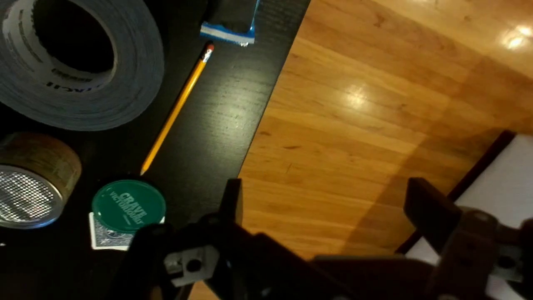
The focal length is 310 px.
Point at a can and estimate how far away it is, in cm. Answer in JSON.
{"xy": [41, 166], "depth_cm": 29.4}
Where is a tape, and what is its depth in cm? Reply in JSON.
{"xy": [138, 83], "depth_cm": 26.8}
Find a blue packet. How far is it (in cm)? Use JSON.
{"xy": [228, 33], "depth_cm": 28.8}
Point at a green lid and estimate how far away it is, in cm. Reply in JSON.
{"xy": [128, 206], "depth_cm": 39.0}
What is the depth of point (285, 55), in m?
0.324
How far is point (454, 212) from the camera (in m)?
0.125
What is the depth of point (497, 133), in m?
1.438
